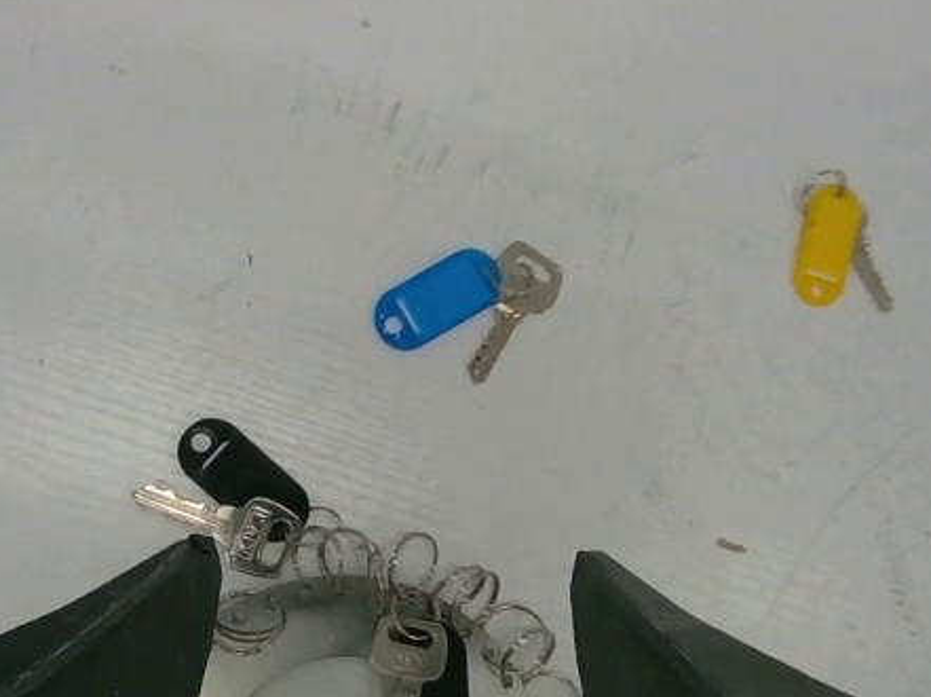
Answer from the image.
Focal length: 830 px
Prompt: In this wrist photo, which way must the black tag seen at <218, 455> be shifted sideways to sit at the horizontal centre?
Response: right

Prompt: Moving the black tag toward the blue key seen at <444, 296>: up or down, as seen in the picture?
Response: up

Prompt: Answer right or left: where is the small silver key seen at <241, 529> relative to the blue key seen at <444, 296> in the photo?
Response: left

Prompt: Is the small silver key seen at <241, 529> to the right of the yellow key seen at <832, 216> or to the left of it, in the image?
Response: left

